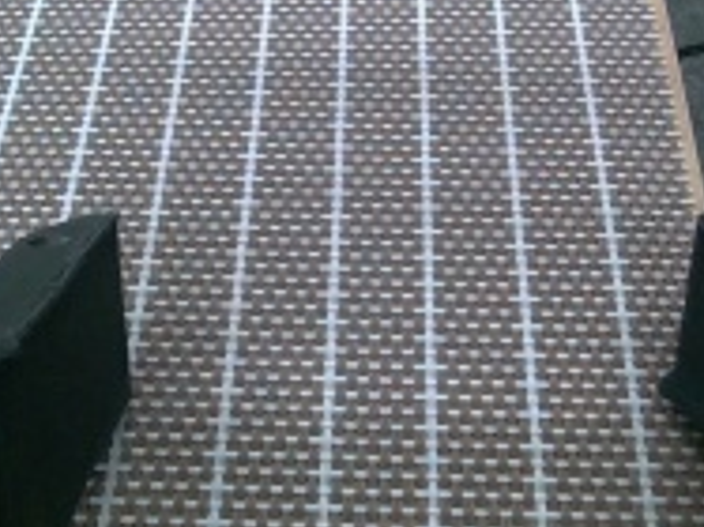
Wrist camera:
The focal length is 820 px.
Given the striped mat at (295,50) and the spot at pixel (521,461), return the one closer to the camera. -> The spot at pixel (521,461) sits closer.
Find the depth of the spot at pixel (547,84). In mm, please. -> About 128 millimetres.
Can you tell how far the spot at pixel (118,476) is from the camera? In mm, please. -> Its depth is about 100 millimetres.
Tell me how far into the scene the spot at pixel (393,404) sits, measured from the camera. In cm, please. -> 10.4 centimetres.
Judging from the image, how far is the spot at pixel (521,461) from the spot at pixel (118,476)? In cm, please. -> Around 4.9 centimetres.
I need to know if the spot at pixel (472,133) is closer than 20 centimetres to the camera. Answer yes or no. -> Yes
